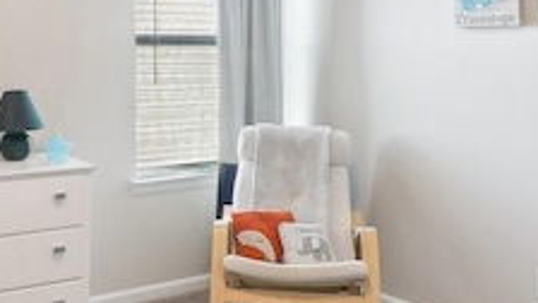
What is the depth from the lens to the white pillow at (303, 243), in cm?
332.4
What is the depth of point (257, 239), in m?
3.312
